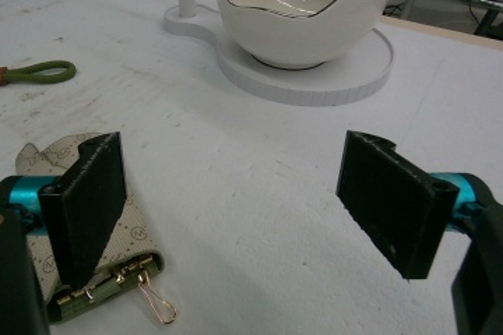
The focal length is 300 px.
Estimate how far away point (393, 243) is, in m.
0.09
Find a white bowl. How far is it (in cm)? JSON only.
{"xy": [295, 32], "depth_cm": 21.8}
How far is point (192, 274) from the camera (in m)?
0.16
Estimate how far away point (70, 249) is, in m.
0.07
